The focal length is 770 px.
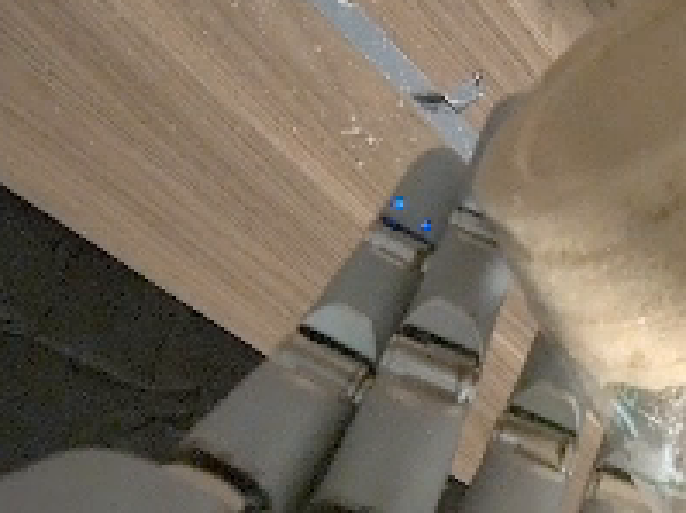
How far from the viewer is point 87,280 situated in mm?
612

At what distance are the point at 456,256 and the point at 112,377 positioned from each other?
0.497m

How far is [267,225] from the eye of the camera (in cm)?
57.0

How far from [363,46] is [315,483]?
381 millimetres

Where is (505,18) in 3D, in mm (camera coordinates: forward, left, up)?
(425, -89, 117)

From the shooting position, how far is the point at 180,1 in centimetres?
47.3

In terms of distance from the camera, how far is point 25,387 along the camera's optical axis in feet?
1.810

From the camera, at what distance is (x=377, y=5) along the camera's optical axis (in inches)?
17.41

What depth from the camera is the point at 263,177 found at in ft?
1.774

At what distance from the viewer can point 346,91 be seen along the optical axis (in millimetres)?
482

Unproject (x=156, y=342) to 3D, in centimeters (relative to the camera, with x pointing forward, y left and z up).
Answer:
(62.0, 12.6, -6.2)

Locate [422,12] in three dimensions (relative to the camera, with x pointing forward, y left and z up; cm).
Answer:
(43.8, -4.7, 11.9)

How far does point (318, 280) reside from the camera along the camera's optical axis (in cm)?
59.8

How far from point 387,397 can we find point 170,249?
1.678 feet

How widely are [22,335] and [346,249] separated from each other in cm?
20.6

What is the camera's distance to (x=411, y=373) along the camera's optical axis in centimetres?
11.3
